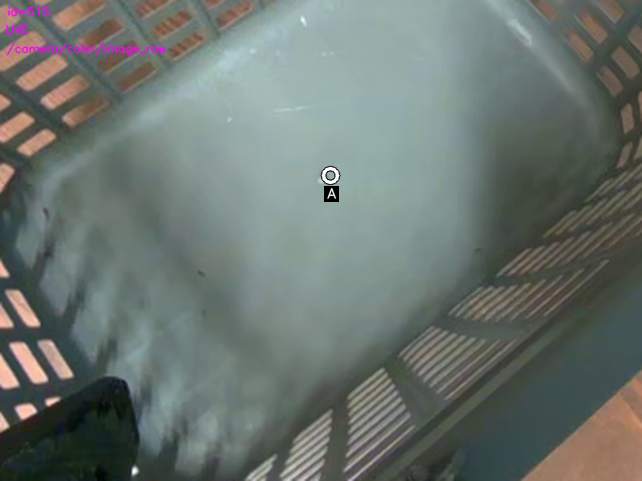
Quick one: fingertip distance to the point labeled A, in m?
0.314m

